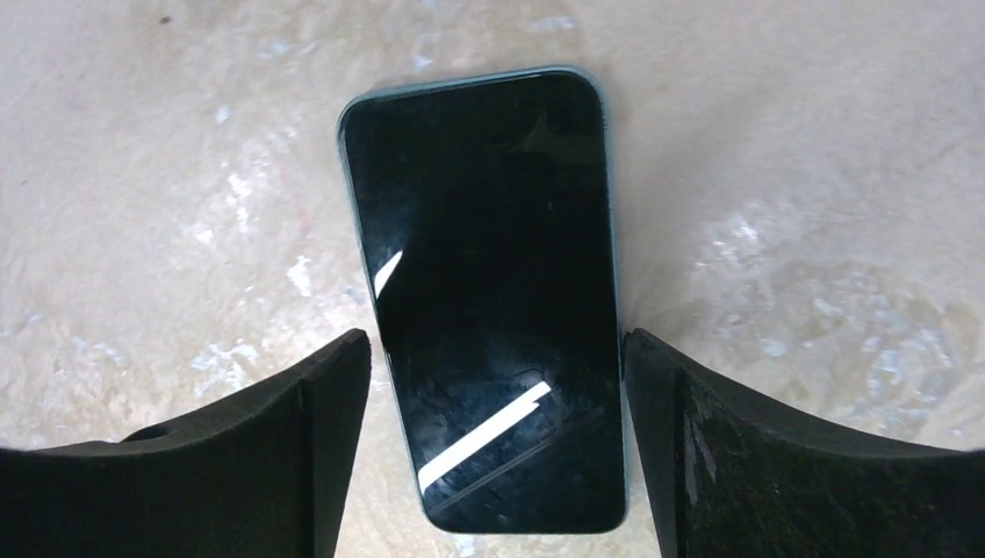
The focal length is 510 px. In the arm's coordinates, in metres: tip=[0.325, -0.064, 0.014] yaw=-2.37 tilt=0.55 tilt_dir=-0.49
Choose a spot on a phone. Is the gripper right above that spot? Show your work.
Phone: pixel (476, 167)
Where the gripper would land: (496, 338)
Error right in the picture ≈ -0.006 m
Error up in the picture ≈ 0.049 m
Picture right, in the arm's axes = (cos(yaw), sin(yaw)) = (cos(-2.37), sin(-2.37)) = (-0.717, -0.697)
Picture up, in the arm's axes = (-sin(yaw), cos(yaw)) = (0.697, -0.717)
Move = error right * picture right + error up * picture up = -0.006 * (-0.717, -0.697) + 0.049 * (0.697, -0.717) = (0.038, -0.031) m
Goal = tip + move = (0.325, -0.064) + (0.038, -0.031) = (0.363, -0.095) m
Length of the move = sqrt(0.038^2 + (-0.031)^2) = 0.049 m
Lined up (within 0.02 m)? 0.049 >= 0.02, so no
